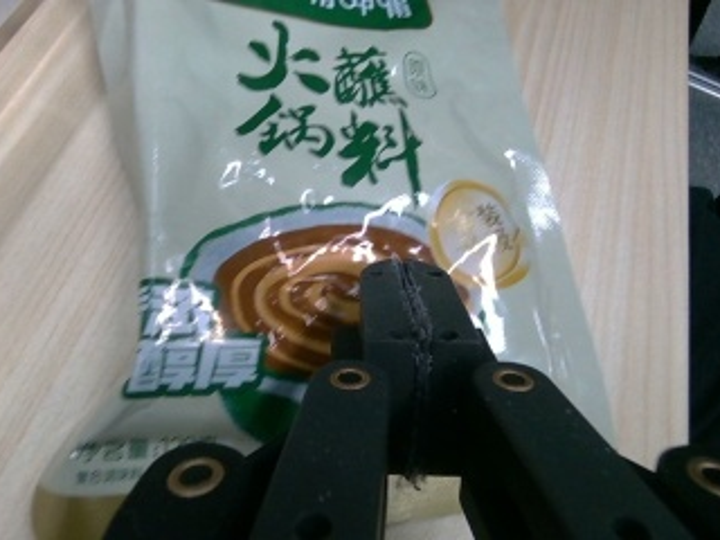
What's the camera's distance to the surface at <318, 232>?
Looks like 10.7 centimetres.
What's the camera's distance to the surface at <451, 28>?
Looks like 15.8 centimetres.
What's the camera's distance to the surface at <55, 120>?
Looks like 12.4 centimetres.
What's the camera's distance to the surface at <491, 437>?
Looks like 6.4 centimetres.
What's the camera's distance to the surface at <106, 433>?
Looks like 9.0 centimetres.
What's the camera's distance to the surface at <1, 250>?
Looks like 10.9 centimetres.
